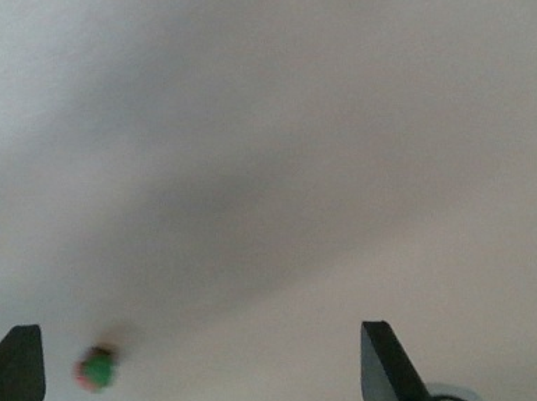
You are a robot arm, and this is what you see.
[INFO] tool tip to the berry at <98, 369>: 32.0 cm
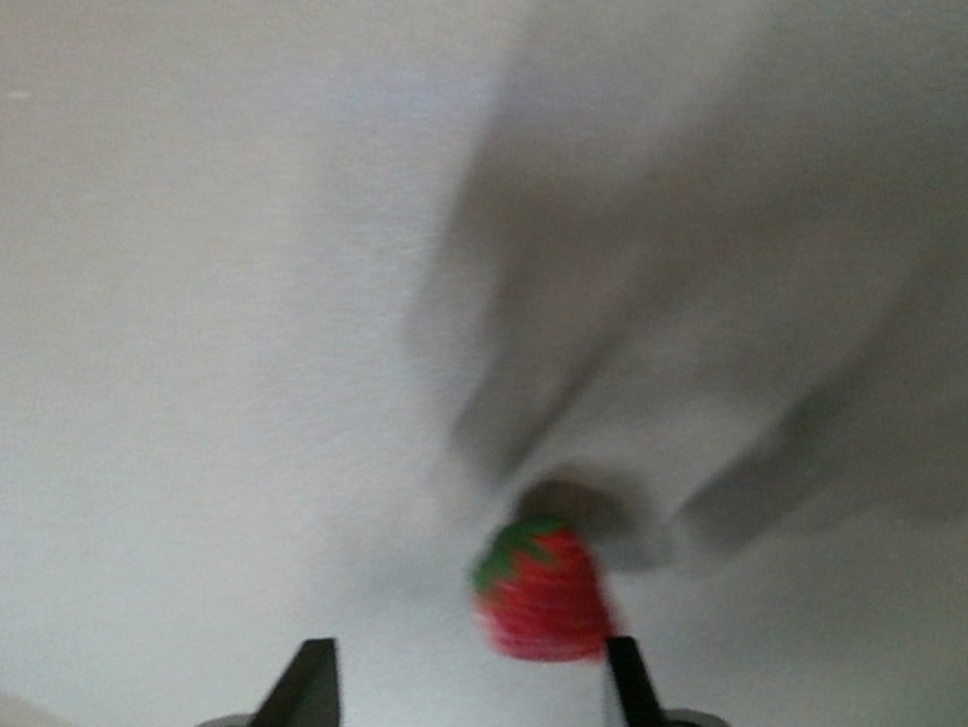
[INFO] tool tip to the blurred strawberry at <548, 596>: 2.6 cm
